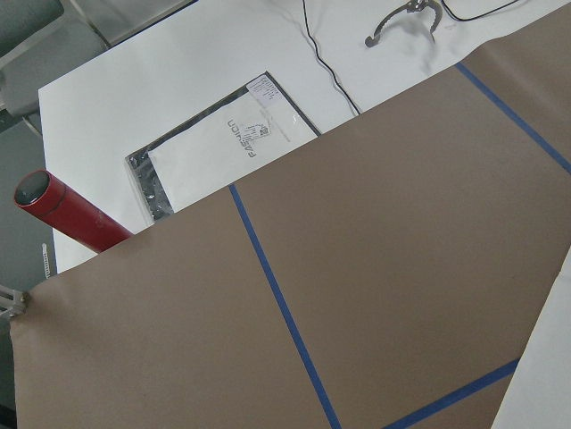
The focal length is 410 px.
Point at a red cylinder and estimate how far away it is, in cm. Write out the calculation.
Position in the image: (42, 194)
Edges: (21, 181), (115, 243)
Span in the image = √((115 - 21)² + (243 - 181)²) = 113 px
Physical span ≈ 16.4 cm
Depth = focal length · physical span / span in the image = 410 · 16.4 / 113 = 59.5 cm
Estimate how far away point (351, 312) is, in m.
0.511
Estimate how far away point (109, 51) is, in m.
1.103
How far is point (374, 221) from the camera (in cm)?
55.9
